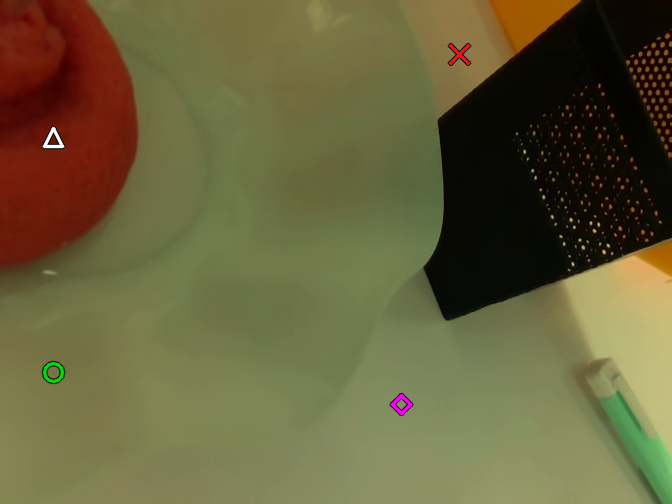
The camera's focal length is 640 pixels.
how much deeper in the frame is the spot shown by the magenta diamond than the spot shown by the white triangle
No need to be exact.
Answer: 7 centimetres.
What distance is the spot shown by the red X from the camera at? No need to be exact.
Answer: 31 centimetres.
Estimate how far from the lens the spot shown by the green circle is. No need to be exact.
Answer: 19 centimetres.
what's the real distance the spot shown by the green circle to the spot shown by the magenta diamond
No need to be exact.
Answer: 12 centimetres.
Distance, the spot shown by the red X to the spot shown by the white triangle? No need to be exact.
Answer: 21 centimetres.
